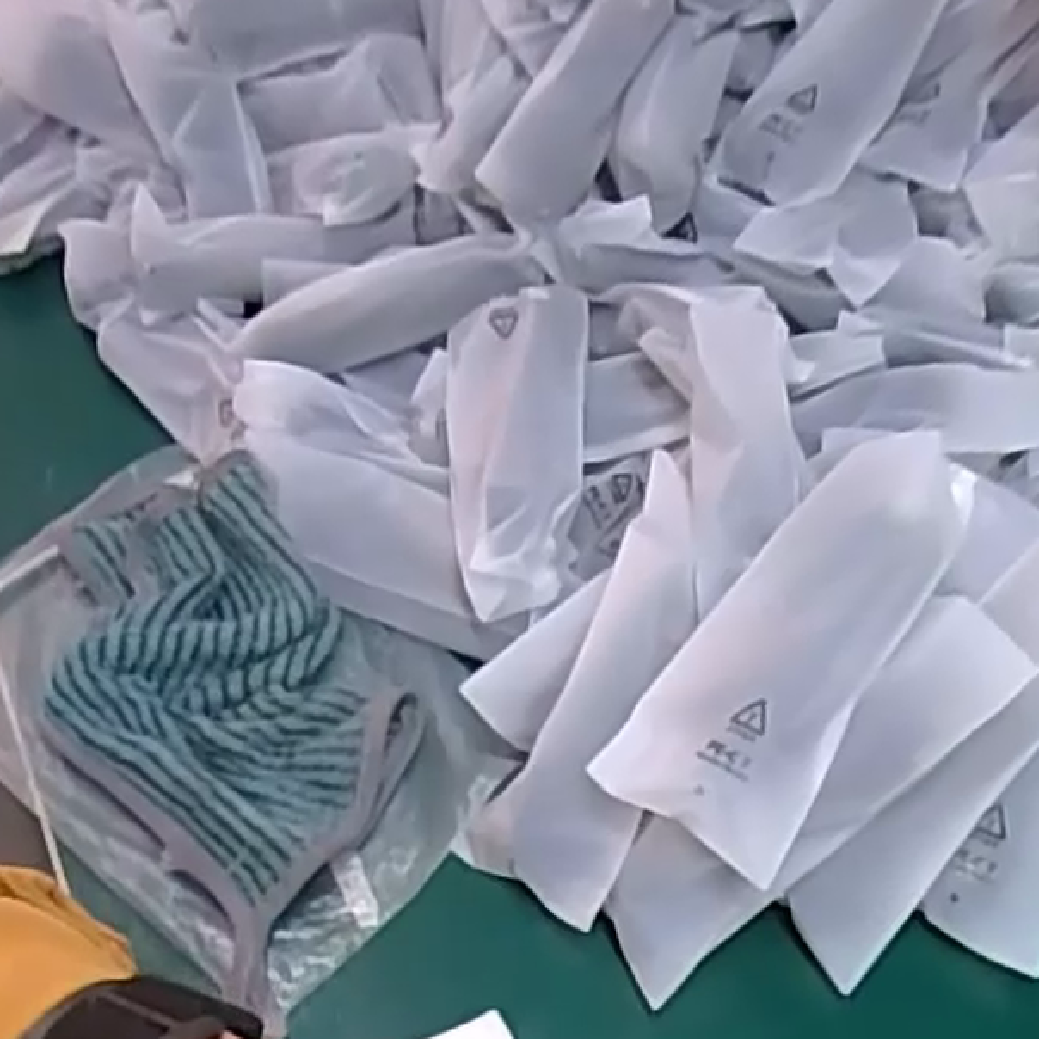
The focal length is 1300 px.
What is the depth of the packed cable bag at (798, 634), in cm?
41.0
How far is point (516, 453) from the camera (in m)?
0.47
